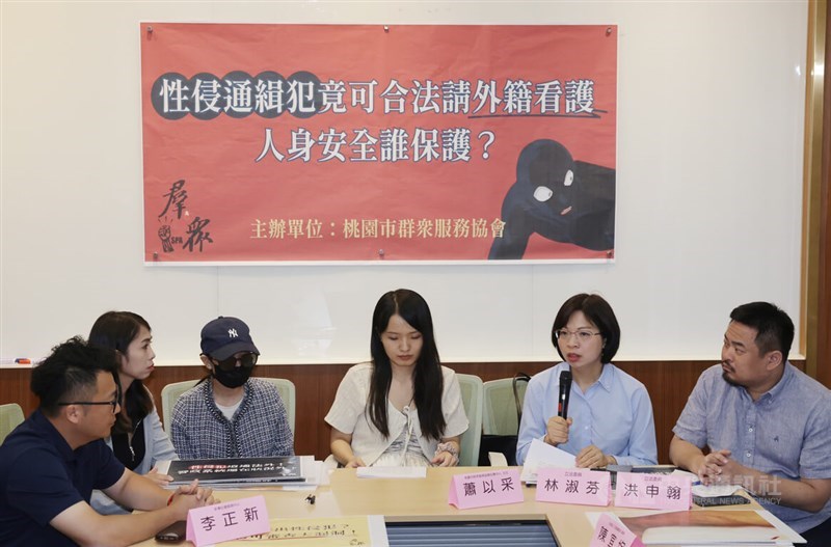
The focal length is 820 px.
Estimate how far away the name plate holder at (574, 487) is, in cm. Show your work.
Opposite edges: (536, 483), (612, 489)
True span: about 23.0 cm
Apparent span = sqrt((612 - 536)^2 + (489 - 483)^2) = 76 px
Depth = focal length * true span / apparent span = 820 * 23.0 / 76 = 248.2 cm
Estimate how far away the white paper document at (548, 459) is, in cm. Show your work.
Opposite edges: (522, 464), (576, 464)
True span: about 17.5 cm
Apparent span = 576 - 522 = 54 px
Depth = focal length * true span / apparent span = 820 * 17.5 / 54 = 265.7 cm
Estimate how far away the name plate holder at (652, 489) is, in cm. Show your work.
Opposite edges: (614, 491), (691, 492)
True span: about 23.0 cm
Apparent span = sqrt((691 - 614)^2 + (492 - 491)^2) = 77 px
Depth = focal length * true span / apparent span = 820 * 23.0 / 77 = 244.9 cm
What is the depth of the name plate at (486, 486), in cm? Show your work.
Opposite edges: (449, 493), (522, 484)
True span: about 22.0 cm
Apparent span = sqrt((522 - 449)^2 + (493 - 484)^2) = 74 px
Depth = focal length * true span / apparent span = 820 * 22.0 / 74 = 243.8 cm
